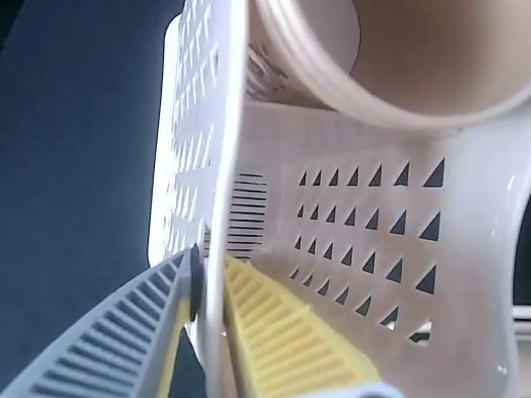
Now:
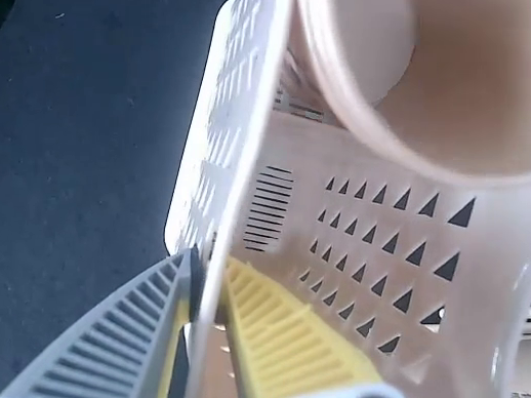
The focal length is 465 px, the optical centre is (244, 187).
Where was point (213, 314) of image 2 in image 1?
[217, 311]
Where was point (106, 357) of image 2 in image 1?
on the gripper
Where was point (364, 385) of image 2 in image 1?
on the gripper
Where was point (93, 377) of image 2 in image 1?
on the gripper
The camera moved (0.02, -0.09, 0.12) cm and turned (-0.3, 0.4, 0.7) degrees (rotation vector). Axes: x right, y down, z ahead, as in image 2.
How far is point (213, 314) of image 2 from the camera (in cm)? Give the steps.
In image 1: (217, 311)
Lens distortion: small
With the camera's turn undone = (217, 311) rotated by (0.3, -0.4, -0.7) degrees = (215, 309)
Shift in y = 309 − 314 = -5 px, too small to triangulate
Depth by eye ≈ 11.5 cm
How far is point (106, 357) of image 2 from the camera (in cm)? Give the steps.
In image 1: it moves with the camera, so can't triangulate
Depth by eye ≈ 8.8 cm
